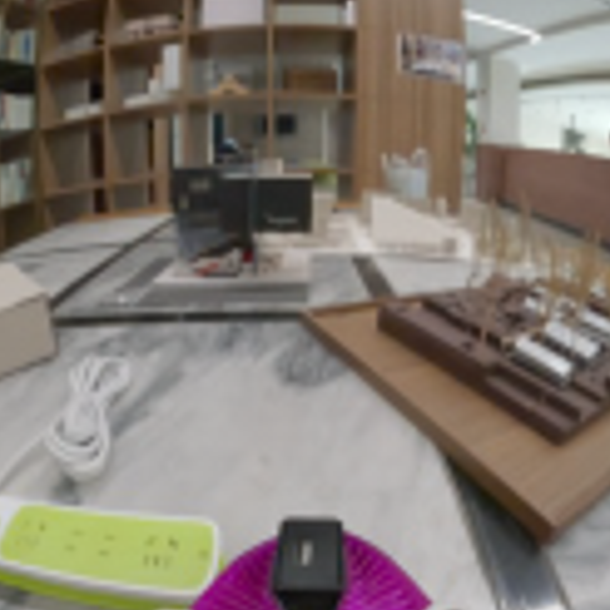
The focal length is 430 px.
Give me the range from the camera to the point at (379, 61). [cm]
251.1cm.
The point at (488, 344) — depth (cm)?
Estimated at 47.7cm.
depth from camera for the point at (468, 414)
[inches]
Maybe 15.3in.
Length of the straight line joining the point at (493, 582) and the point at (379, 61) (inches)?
Best guess: 115.7in.
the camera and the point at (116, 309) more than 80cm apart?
Nope
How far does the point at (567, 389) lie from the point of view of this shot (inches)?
Maybe 15.1in.
